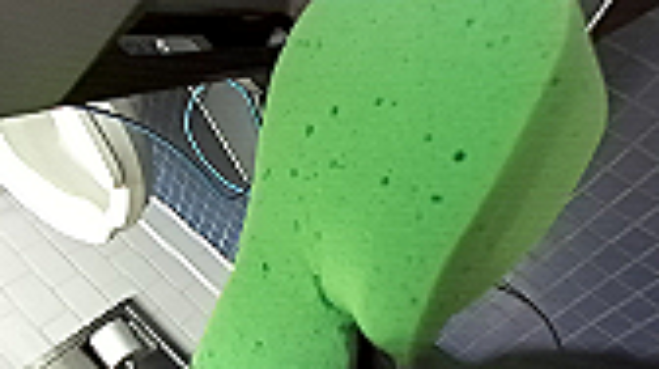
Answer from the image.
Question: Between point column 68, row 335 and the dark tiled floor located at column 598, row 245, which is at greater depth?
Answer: point column 68, row 335

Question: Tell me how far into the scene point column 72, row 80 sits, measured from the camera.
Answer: approximately 14.1cm

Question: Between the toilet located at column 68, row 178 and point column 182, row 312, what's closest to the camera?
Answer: the toilet located at column 68, row 178

